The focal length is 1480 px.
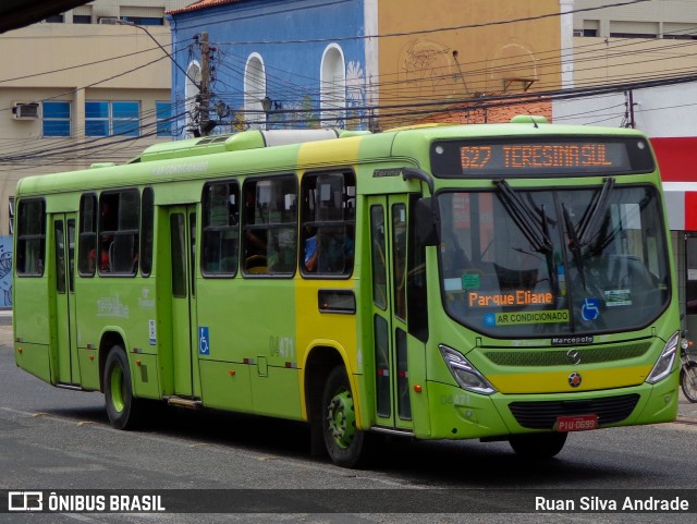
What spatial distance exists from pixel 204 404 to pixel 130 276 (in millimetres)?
2238

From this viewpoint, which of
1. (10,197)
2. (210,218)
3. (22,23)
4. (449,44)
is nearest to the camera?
(22,23)

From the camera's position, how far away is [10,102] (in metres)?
59.8

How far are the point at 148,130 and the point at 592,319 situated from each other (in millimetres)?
50917

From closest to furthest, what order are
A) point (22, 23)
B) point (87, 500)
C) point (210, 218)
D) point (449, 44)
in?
point (22, 23) → point (87, 500) → point (210, 218) → point (449, 44)

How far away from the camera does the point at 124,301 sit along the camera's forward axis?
16953 millimetres

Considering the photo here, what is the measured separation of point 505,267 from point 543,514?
228 cm

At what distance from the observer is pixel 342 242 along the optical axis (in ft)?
42.0

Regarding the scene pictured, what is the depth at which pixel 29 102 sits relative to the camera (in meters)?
59.8

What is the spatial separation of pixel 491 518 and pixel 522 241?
2.54m

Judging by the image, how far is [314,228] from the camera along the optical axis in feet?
43.5

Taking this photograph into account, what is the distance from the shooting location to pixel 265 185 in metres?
14.1

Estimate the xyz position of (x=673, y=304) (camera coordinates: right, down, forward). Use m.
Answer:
(2.68, 0.35, 12.23)

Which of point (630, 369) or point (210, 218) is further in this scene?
point (210, 218)

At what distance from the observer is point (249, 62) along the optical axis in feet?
140

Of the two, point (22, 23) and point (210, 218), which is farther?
point (210, 218)

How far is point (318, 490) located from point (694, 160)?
1527 cm

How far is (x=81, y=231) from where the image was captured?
18.2 metres

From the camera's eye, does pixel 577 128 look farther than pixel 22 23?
Yes

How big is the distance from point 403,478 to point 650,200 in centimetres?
310

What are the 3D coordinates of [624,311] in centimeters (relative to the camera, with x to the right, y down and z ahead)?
(223, 40, 1195)

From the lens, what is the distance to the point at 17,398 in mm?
21531

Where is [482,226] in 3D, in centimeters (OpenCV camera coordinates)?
(106, -28, 1173)
